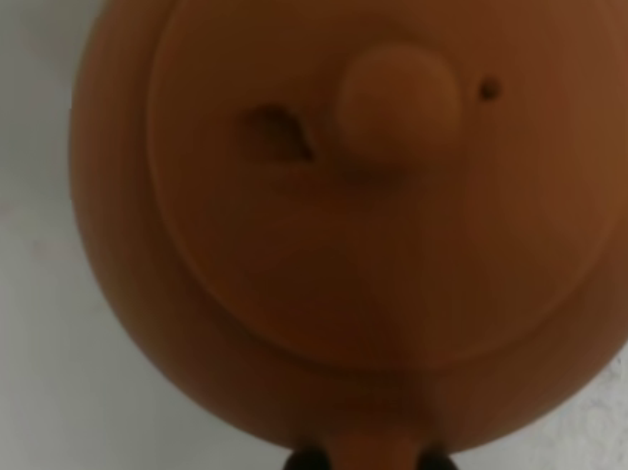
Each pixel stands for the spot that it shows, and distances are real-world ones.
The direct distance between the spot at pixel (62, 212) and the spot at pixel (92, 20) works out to 4 cm.
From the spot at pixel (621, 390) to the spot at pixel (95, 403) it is 11 cm.
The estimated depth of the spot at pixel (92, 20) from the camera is 18 cm.
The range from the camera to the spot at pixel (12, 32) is 18 cm.
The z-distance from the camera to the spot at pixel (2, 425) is 19 cm.
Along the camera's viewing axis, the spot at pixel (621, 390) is 18 cm out.
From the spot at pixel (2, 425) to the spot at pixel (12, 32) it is 8 cm.
